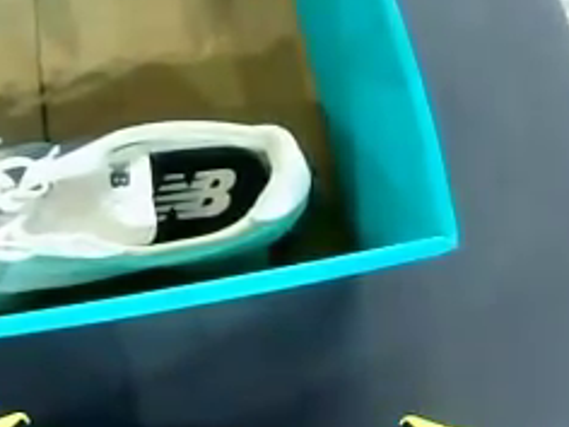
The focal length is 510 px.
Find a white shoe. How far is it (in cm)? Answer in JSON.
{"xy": [95, 203], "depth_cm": 26.2}
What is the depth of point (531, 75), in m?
0.402
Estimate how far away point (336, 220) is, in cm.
36.7
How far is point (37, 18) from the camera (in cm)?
36.4
